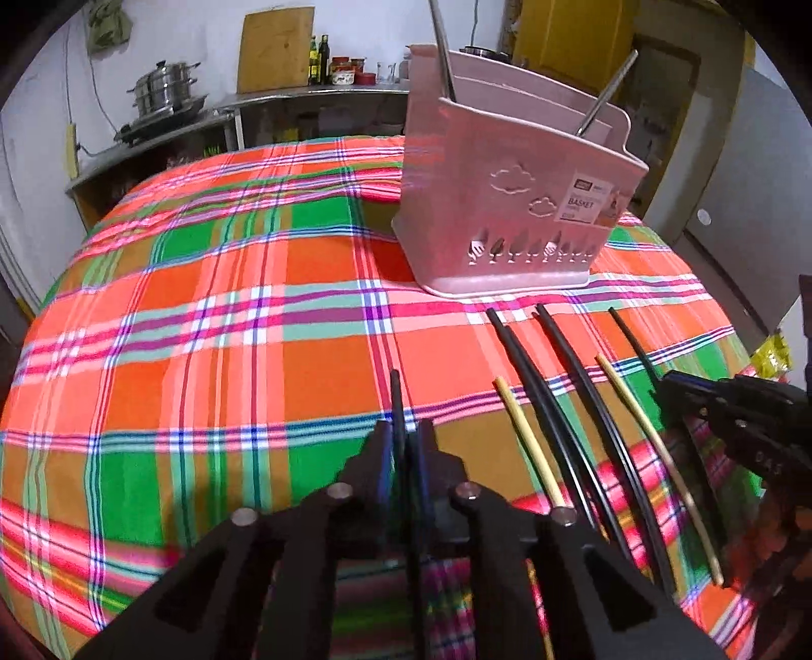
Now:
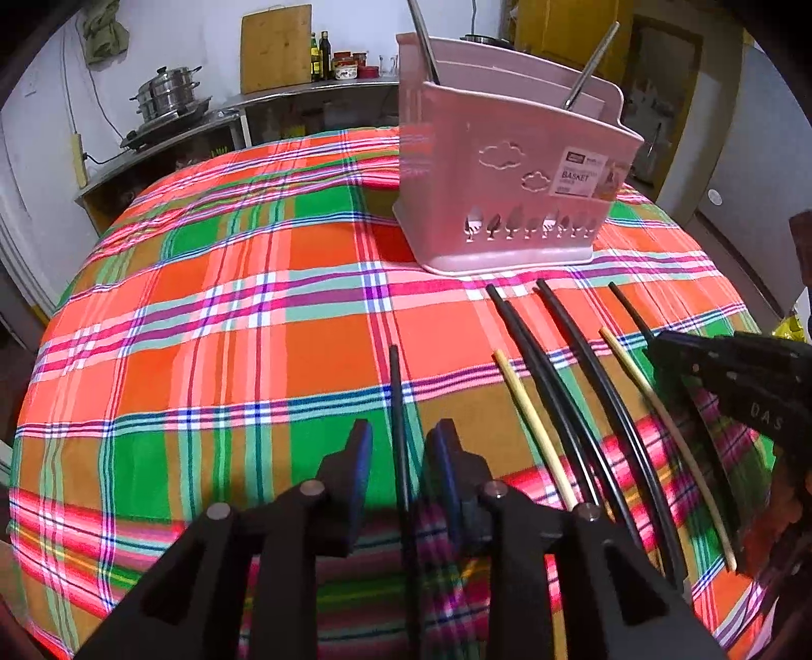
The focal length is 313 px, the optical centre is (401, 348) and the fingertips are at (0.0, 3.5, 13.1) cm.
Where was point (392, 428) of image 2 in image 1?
[394, 455]
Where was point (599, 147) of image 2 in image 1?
[606, 175]
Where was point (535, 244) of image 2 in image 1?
[535, 268]
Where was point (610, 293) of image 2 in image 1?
[606, 318]
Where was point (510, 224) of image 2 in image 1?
[513, 248]
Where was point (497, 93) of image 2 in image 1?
[512, 115]
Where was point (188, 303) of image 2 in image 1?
[178, 313]
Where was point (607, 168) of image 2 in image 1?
[611, 195]
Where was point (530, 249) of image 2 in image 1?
[530, 273]
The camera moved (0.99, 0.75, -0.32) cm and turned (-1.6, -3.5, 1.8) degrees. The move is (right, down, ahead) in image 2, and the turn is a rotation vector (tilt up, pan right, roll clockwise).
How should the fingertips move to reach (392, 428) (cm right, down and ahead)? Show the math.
In image 1: (394, 455)
Lens distortion: small
Corrected for the turn = (394, 455) rotated by (1.6, 3.5, -1.8) degrees = (416, 445)
Parallax in x = 416 - 392 = 24 px
Pixels from centre = 416 - 401 = 15 px
Depth = (focal length · move right - pixels from centre · move ahead) / parallax = (313 · 0.99 - 15 · (-0.32)) / 24 = (309.87 - (-4.8)) / 24 = 314.67 / 24 = 13.1 cm
Right of the camera = (x - centre x) · depth / focal length = (392 - 401) · 13.1 / 313 = -0.4 cm
Down from the camera = (y - centre y) · depth / focal length = (428 - 348) · 13.1 / 313 = 3.3 cm
From the fingertips = (right, down, depth) - fingertips = (-0.4, 3.3, 13.1) - (0.0, 3.5, 13.1) = (-0.4, -0.2, 0.0) cm
Would closing now pinch that exact spot? yes
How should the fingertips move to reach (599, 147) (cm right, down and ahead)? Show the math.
In image 1: (606, 175)
Lens distortion: large, but it has little effect on this depth
Corrected for the turn = (606, 175) rotated by (1.6, 3.5, -1.8) degrees = (632, 148)
Parallax in x = 632 - 599 = 33 px
Pixels from centre = 632 - 401 = 231 px
Depth = (focal length · move right - pixels from centre · move ahead) / parallax = (313 · 0.99 - 231 · (-0.32)) / 33 = (309.87 - (-73.92)) / 33 = 383.79 / 33 = 11.6 cm
Right of the camera ≈ 10.7 cm
Down from the camera ≈ -10.8 cm
From the fingertips = (right, down, depth) - fingertips = (10.7, -10.8, 11.6) - (0.0, 3.5, 13.1) = (10.7, -14.3, -1.5) cm
Would closing now pinch that exact spot? no
